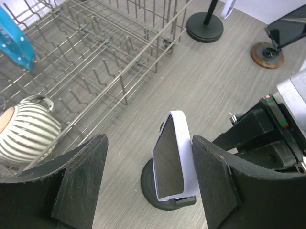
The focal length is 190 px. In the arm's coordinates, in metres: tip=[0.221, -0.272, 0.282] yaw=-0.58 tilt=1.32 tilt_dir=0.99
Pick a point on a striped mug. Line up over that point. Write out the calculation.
Striped mug: pixel (26, 131)
Going straight down, the gripper lands at: (147, 178)
Gap right in the image ≈ -0.183 m
Gap up in the image ≈ 0.051 m
Image right, in the arm's axes = (cos(yaw), sin(yaw)) = (cos(-0.58), sin(-0.58)) = (0.836, -0.548)
Image up, in the arm's axes = (-sin(yaw), cos(yaw)) = (0.548, 0.836)
Move = gap right × image right + gap up × image up = -0.183 × (0.836, -0.548) + 0.051 × (0.548, 0.836) = (-0.125, 0.143) m
Goal = tip + move = (0.221, -0.272) + (-0.125, 0.143) = (0.096, -0.129) m
Length of the move = √((-0.125)² + 0.143²) = 0.190 m
Lined up to begin with (within 0.02 m)? 0.190 ≥ 0.02, so no
